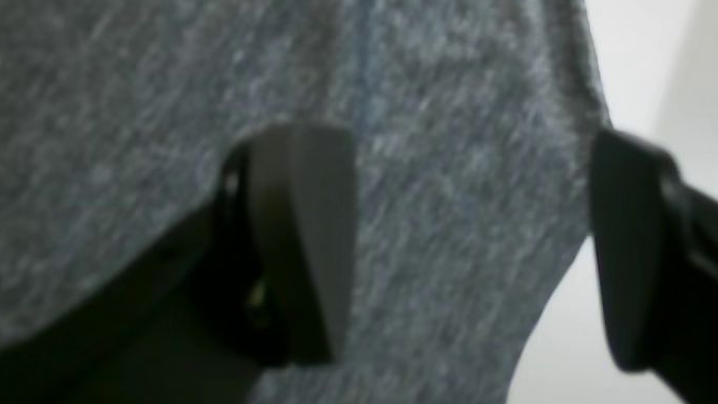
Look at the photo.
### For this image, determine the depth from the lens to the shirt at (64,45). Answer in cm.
18.3 cm

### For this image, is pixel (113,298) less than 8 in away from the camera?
Yes

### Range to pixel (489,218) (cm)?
21.8 cm

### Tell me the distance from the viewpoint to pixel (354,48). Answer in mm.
208 mm

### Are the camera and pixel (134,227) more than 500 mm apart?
No

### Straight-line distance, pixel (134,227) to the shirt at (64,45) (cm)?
5.5 cm

